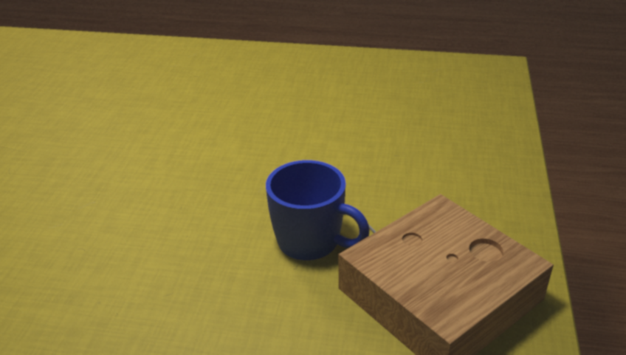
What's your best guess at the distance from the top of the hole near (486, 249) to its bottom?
0.006 m

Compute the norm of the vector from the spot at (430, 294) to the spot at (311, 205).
0.139 m

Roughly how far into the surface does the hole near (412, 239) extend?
0.003 m

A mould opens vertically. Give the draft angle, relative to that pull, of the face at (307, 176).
2°

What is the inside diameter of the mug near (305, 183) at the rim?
0.070 m

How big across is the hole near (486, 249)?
0.031 m

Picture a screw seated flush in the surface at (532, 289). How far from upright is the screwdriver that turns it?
90°

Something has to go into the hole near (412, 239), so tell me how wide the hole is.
0.019 m

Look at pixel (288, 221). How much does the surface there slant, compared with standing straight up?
3°

